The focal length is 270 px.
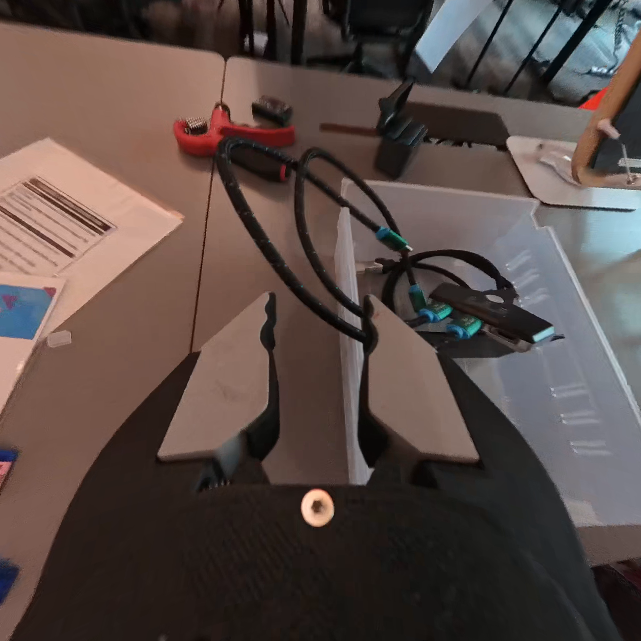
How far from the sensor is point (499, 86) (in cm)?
216.1

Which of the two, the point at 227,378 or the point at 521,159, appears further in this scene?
the point at 521,159

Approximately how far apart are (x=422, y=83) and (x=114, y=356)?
269.1 cm

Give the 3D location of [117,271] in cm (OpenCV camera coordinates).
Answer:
(-21.7, -5.2, 28.7)

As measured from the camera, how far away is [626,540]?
0.858 feet

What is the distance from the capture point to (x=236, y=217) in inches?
13.39

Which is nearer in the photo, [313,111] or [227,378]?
[227,378]

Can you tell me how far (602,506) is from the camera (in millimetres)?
212

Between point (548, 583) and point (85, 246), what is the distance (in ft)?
1.32

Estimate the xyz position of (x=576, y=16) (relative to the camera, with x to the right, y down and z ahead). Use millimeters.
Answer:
(2761, -3280, 2905)

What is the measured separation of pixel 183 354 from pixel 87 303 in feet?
0.36

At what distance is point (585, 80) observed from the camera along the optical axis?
2411 mm

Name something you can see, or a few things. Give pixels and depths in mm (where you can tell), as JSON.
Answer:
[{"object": "clear bin", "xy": [586, 374]}, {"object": "dark flat switch", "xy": [485, 313], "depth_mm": 225}]

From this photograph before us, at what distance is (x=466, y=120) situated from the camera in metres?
0.51

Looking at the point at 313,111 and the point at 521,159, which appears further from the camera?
the point at 521,159

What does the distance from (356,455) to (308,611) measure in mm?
176

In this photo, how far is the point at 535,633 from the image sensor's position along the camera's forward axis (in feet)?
0.12

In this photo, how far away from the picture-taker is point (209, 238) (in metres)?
0.32
